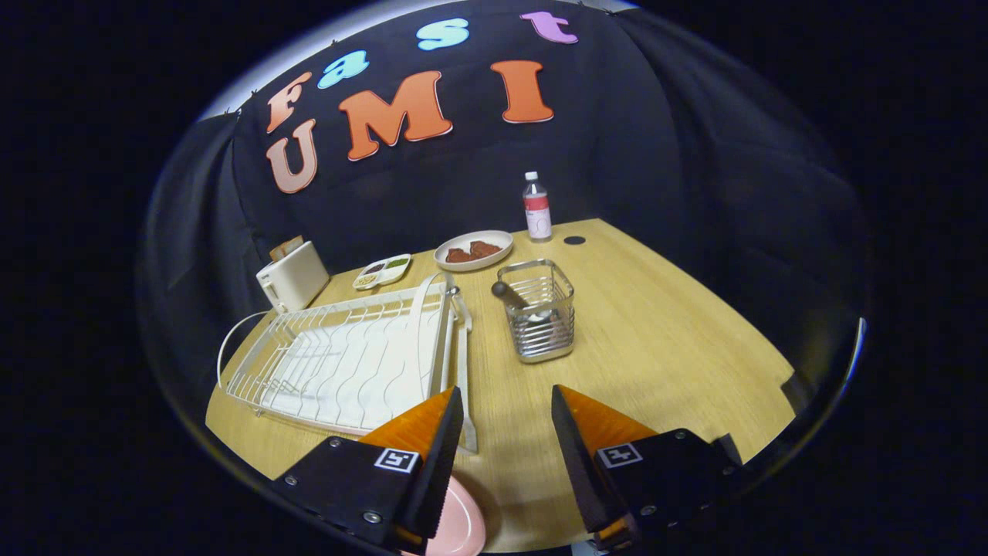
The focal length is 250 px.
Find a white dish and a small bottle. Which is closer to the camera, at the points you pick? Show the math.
White dish: at (499, 238), depth ≈ 63.8 cm
Small bottle: at (536, 195), depth ≈ 54.3 cm
Depths: 54.3 < 63.8
Closer: small bottle
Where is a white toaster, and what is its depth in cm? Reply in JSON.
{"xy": [293, 279], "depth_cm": 48.7}
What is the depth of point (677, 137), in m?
0.506
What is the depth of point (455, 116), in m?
0.550
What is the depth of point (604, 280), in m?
0.404
